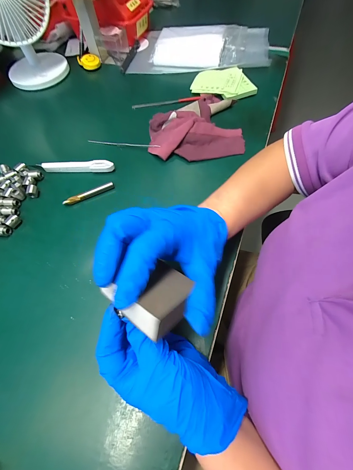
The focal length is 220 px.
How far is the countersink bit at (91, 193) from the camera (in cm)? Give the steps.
Edge pixels: (62, 204), (113, 185)
True size ~ 8.7 cm
Size in pixels = sqrt((113 - 62)**2 + (204 - 185)**2) = 54 px
Distance from the camera = focal length * true size / size in pixels = 220 * 8.7 / 54 = 35.4 cm
